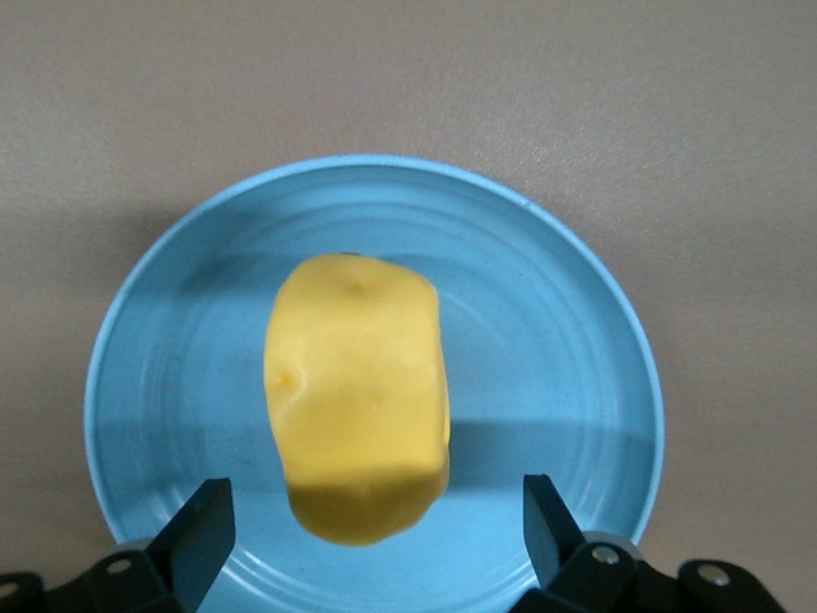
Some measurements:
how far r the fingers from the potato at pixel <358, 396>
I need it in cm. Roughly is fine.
4 cm away.

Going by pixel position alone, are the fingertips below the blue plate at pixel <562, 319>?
Yes.

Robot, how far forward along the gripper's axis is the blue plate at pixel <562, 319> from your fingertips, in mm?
9 mm more.

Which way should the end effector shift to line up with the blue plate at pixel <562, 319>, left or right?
The blue plate at pixel <562, 319>? right.

